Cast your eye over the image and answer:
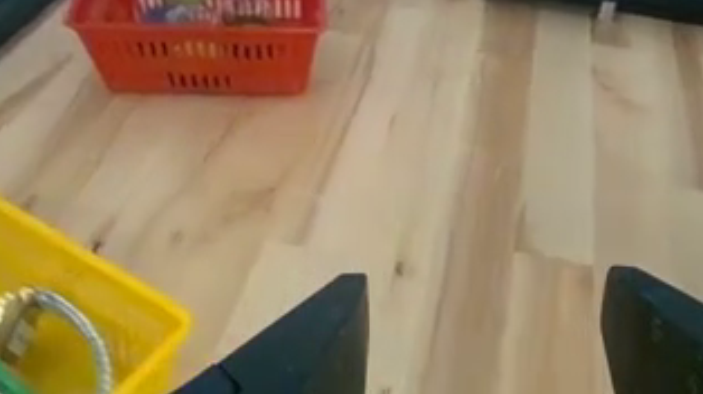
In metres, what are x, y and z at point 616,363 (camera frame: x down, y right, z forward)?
(0.023, 0.037, 0.097)

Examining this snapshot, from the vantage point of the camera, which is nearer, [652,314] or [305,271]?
[652,314]

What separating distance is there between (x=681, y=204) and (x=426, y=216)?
6.21 inches

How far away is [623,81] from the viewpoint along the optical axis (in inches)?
20.22

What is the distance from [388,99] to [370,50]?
0.199 ft

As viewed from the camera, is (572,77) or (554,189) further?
(572,77)

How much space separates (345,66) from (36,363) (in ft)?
0.914

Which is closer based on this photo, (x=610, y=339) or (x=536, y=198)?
(x=610, y=339)

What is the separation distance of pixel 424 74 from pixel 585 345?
0.775 ft

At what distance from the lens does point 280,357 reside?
77 mm

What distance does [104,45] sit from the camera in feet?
1.472

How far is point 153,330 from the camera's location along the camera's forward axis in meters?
0.303

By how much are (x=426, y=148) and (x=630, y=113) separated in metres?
0.153

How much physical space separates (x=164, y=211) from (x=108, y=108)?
10.2 cm

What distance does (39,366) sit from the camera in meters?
0.334

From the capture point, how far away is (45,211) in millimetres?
405

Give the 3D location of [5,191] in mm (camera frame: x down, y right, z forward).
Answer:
(-4, -187, 415)

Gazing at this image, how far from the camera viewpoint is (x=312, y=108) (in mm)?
478

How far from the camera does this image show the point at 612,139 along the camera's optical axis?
46.5cm

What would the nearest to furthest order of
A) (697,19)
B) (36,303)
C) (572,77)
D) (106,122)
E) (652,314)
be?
1. (652,314)
2. (36,303)
3. (106,122)
4. (572,77)
5. (697,19)

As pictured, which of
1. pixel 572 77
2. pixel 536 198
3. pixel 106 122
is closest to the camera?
pixel 536 198

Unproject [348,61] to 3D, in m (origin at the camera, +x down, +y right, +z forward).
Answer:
(-0.097, -0.001, 0.519)

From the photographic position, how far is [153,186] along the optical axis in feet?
1.383
